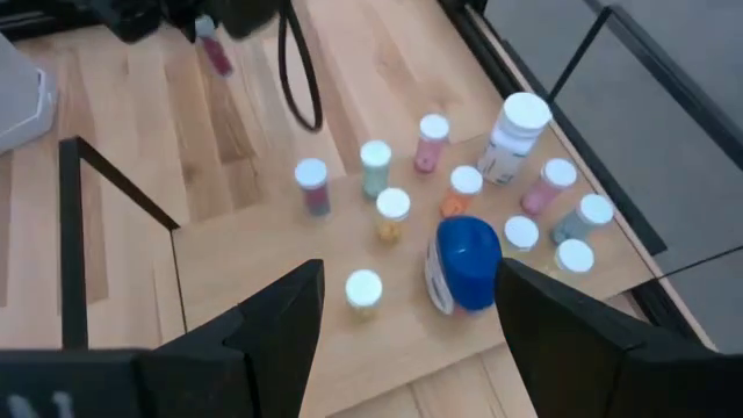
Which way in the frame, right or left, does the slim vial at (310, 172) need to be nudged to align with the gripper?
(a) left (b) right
b
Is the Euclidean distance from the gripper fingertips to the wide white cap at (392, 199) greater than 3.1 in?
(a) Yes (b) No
a
